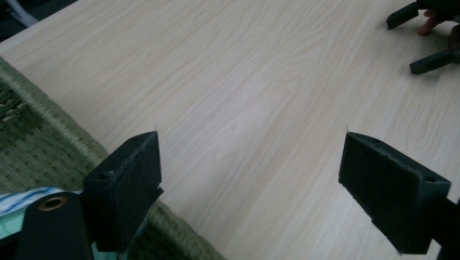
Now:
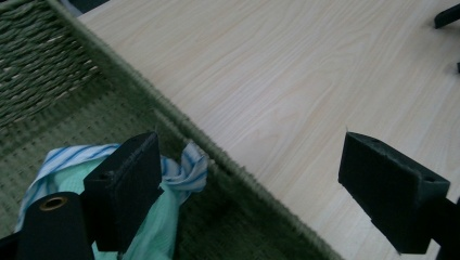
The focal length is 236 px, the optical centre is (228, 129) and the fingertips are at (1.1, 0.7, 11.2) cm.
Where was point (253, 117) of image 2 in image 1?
[209, 135]
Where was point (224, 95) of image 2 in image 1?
[178, 114]
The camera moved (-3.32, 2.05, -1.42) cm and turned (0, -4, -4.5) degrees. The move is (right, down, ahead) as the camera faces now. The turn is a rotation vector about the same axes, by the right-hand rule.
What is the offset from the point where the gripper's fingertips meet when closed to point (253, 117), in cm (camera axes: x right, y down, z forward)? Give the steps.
Match in image 1: (209, 135)
Lens distortion: small
Corrected for the turn = (209, 135) rotated by (0, 4, 4.5) degrees = (225, 134)
Disparity in x = 225 - 253 = -28 px
Pixels from centre = 225 - 228 = -3 px
Depth = (focal length · move right - pixels from centre · move ahead) / disparity = (236 · (-3.32) - (-3) · (-1.42)) / (-28) = (-783.52 - 4.26) / (-28) = -787.78 / (-28) = 28.1 cm
Right of the camera = (x - centre x) · depth / focal length = (253 - 228) · 28.1 / 236 = 3.0 cm
Down from the camera = (y - centre y) · depth / focal length = (117 - 129) · 28.1 / 236 = -1.4 cm
Offset = (right, down, depth) - fingertips = (3.0, -1.4, 28.1) - (1.1, 0.7, 11.2) = (1.9, -2.1, 16.9) cm
Is that point where the fingertips would close? no
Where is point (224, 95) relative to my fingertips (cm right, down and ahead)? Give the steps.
Match in image 1: (178, 114)
Lens distortion: small
Corrected for the turn = (178, 114) rotated by (0, 4, 4.5) degrees = (196, 111)
Disparity in x = 196 - 224 = -28 px
Pixels from centre = 196 - 228 = -32 px
Depth = (focal length · move right - pixels from centre · move ahead) / disparity = (236 · (-3.32) - (-32) · (-1.42)) / (-28) = (-783.52 - 45.44) / (-28) = -828.96 / (-28) = 29.6 cm
Right of the camera = (x - centre x) · depth / focal length = (224 - 228) · 29.6 / 236 = -0.5 cm
Down from the camera = (y - centre y) · depth / focal length = (95 - 129) · 29.6 / 236 = -4.3 cm
Offset = (right, down, depth) - fingertips = (-0.5, -4.3, 29.6) - (1.1, 0.7, 11.2) = (-1.6, -5.0, 18.4) cm
Is that point where the fingertips would close? no
